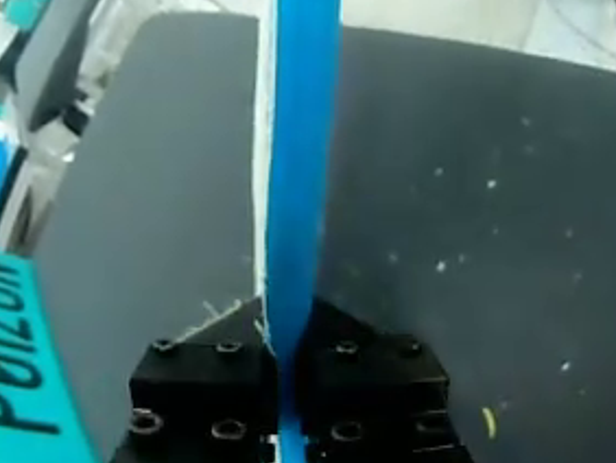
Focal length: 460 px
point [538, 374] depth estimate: 15.9 centimeters
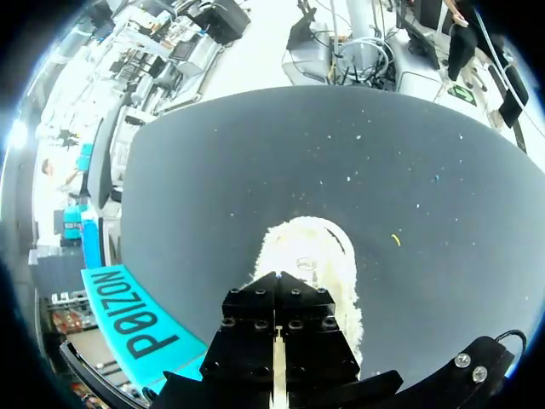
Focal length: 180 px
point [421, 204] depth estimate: 12.6 centimeters
